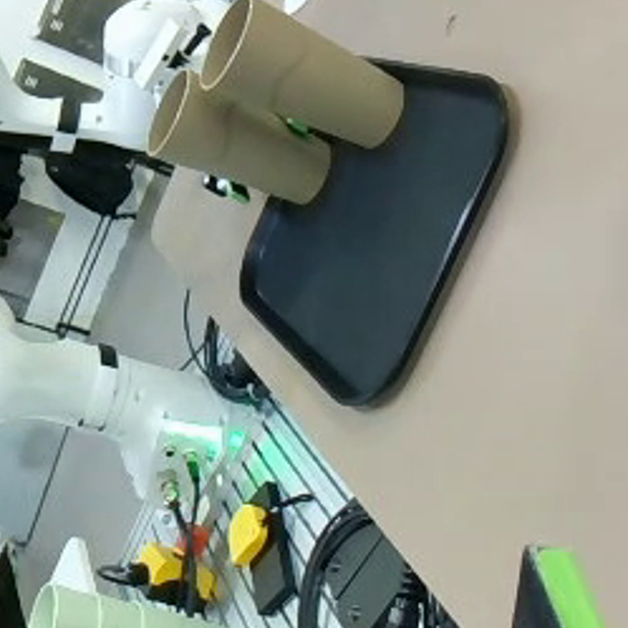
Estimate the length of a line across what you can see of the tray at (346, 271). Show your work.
Actual span ≈ 26.8 cm
Edges: (301, 362), (441, 68)
Span in the image = √((441 − 301)² + (362 − 68)²) = 326 px
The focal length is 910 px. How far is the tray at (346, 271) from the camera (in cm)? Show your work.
Depth = focal length × actual span / span in the image = 910 × 26.8 / 326 = 74.8 cm
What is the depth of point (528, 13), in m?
0.63
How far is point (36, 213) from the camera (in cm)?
458.5
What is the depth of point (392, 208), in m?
0.72
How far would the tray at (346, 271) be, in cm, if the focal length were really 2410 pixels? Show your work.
Depth = focal length × actual span / span in the image = 2410 × 26.8 / 326 = 198.1 cm
